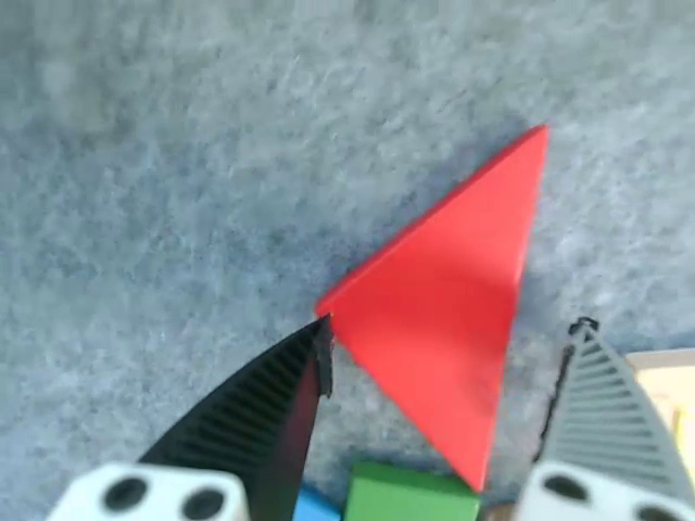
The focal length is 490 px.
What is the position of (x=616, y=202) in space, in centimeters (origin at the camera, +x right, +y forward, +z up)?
(6.3, 11.5, 1.4)

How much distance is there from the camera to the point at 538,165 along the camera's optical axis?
0.349 feet

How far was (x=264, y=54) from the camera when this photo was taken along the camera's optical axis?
0.113 m

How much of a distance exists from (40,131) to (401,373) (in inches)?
4.24

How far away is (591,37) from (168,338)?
0.413 feet

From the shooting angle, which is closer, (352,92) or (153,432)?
(352,92)

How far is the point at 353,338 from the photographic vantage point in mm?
122

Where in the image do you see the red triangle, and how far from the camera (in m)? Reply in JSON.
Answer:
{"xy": [450, 272], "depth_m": 0.115}

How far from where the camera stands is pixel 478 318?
4.60 inches

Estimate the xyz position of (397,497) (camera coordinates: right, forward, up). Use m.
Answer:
(0.014, 0.131, -0.063)

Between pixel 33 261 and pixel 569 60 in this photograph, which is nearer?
pixel 569 60

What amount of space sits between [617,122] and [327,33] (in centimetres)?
6.8

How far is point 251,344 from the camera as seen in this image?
0.434ft

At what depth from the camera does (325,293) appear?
0.416 ft

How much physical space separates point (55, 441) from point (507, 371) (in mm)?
132

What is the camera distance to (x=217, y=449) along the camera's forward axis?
0.084 meters

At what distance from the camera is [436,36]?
0.109 metres
